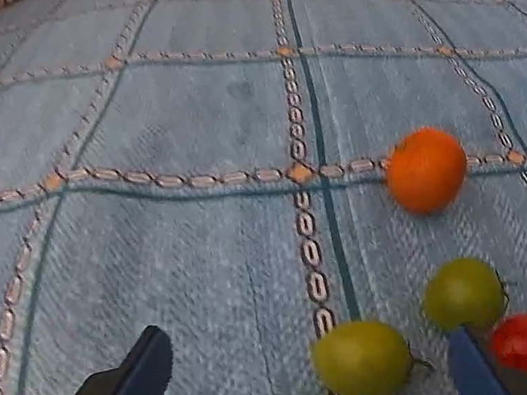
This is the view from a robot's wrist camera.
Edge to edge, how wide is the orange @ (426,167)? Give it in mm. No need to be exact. 34 millimeters
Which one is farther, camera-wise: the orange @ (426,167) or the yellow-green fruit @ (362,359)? the orange
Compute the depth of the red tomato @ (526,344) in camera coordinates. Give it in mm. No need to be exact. 126 millimeters
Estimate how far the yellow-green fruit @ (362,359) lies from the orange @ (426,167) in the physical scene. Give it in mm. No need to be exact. 87 millimeters
